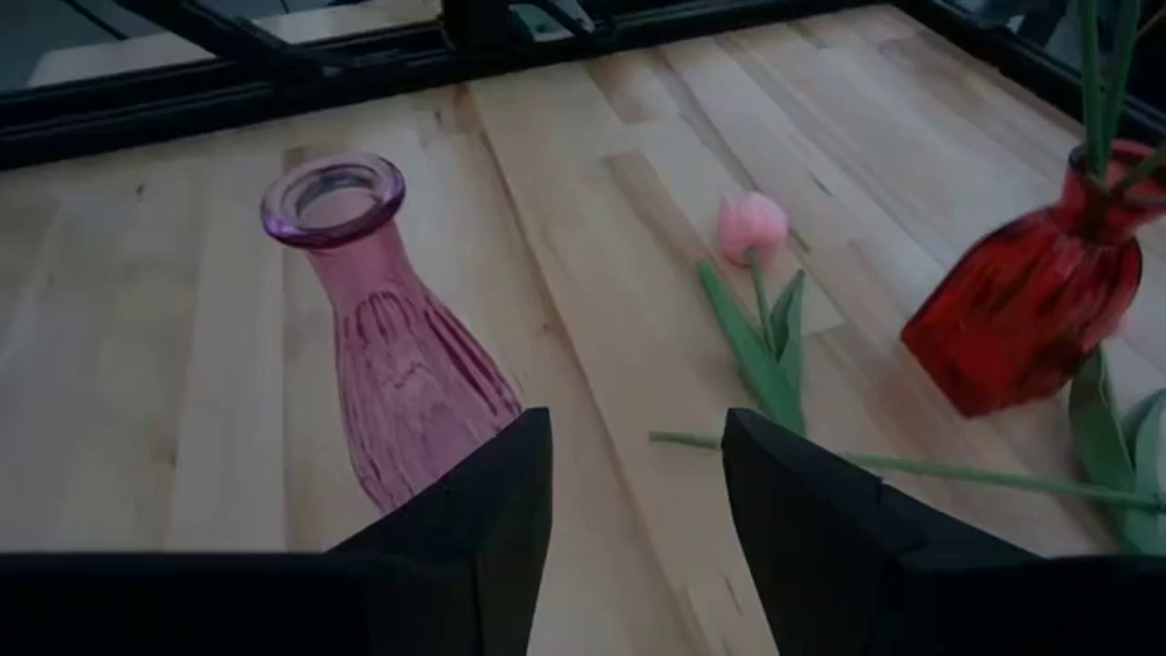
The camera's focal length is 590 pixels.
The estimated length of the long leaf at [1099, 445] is 5 cm.
